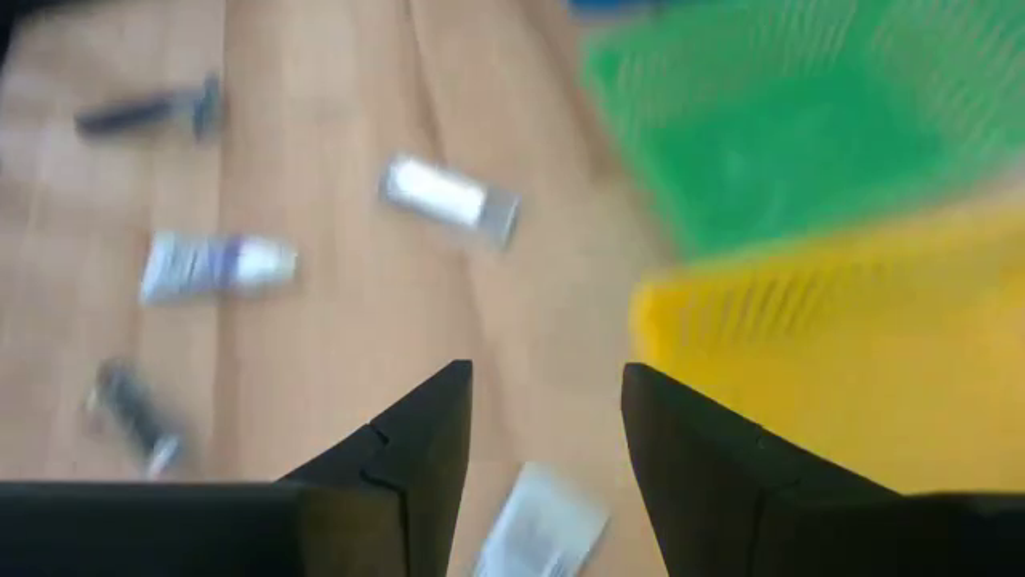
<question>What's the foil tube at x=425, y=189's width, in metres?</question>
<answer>About 0.025 metres</answer>
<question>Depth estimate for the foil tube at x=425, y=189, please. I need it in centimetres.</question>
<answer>About 27.1 centimetres</answer>
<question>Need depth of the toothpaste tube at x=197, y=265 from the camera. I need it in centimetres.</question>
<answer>About 27.8 centimetres</answer>
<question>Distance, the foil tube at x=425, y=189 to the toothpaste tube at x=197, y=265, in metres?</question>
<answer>About 0.131 metres</answer>
